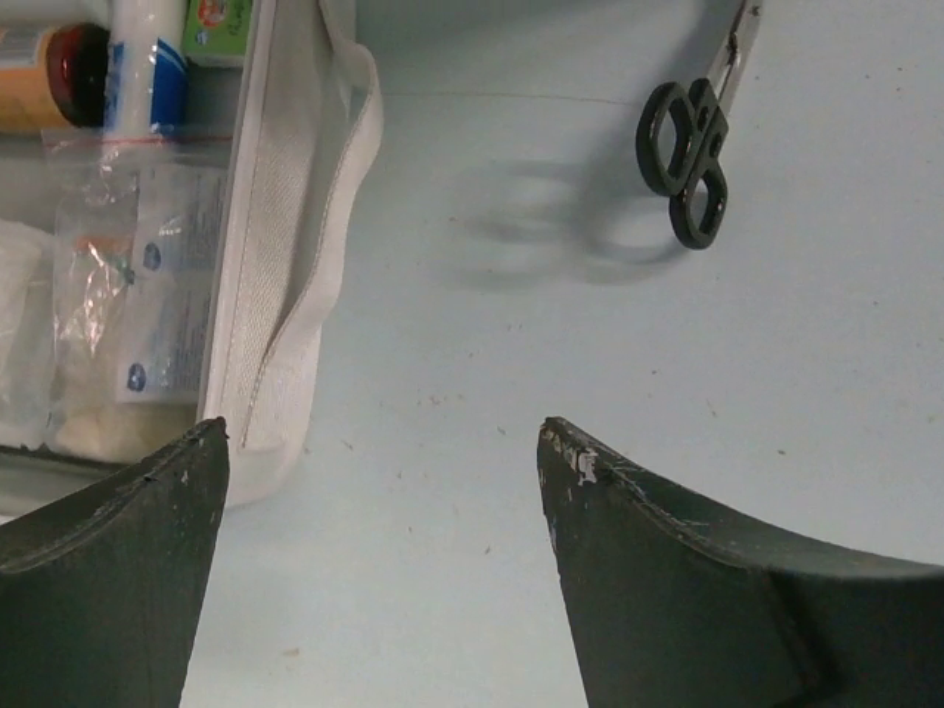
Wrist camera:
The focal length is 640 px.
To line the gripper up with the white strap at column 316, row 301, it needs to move 2 cm to the left.
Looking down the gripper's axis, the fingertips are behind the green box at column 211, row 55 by 19 cm.
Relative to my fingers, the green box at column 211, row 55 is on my left.
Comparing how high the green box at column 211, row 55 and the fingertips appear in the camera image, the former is higher.
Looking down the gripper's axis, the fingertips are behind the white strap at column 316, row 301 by 7 cm.
